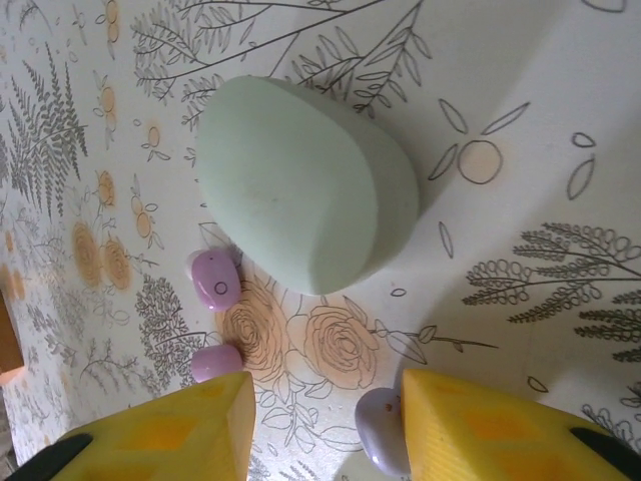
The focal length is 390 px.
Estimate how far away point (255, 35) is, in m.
0.12
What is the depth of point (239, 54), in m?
0.12
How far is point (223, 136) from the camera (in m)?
0.09
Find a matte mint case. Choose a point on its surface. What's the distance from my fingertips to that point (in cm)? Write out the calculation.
Where the fingertips would meet: at (328, 389), depth ≈ 9.3 cm
Matte mint case: at (305, 180), depth ≈ 7.9 cm
Forward = object depth - fingertip depth = 7.9 - 9.3 = -1.4 cm
Right of the fingertips ≈ -0.5 cm
Down from the fingertips ≈ -4.7 cm
Total distance = √(forward² + right² + down²) = √((-1.4)² + (-0.5)² + (-4.7)²) = 4.9 cm
